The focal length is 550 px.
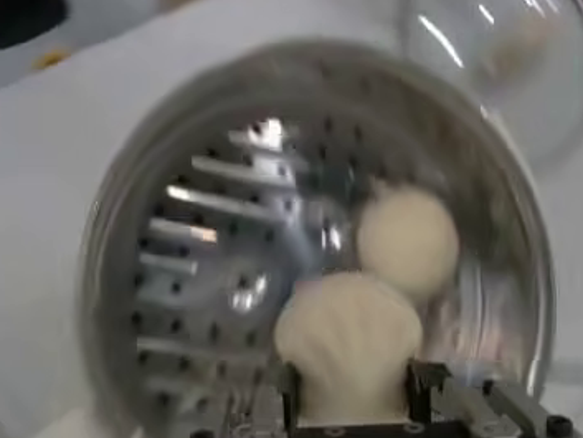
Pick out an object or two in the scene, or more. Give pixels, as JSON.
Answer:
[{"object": "perforated floor", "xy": [207, 295]}]

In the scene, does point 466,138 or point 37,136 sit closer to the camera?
point 466,138

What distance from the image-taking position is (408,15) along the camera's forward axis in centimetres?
60.7

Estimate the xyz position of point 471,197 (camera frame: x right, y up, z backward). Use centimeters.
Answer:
(12.9, 1.5, -38.4)

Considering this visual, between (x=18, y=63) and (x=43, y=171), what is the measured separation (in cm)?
55.5

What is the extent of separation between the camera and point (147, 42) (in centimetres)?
51.8

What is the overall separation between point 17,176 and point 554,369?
1.995 ft

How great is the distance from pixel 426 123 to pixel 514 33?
0.34m

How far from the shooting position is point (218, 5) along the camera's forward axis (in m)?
0.54

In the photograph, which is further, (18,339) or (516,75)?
(516,75)

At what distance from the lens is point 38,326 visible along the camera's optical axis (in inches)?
18.15

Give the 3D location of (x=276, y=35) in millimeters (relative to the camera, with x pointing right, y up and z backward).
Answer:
(-14, 183, -558)

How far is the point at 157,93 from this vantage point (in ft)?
1.70

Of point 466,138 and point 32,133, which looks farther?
point 32,133

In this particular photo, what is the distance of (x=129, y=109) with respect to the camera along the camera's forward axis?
507mm

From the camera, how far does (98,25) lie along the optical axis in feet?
3.26

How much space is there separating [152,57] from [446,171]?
294 millimetres

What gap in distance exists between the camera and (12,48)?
3.064ft
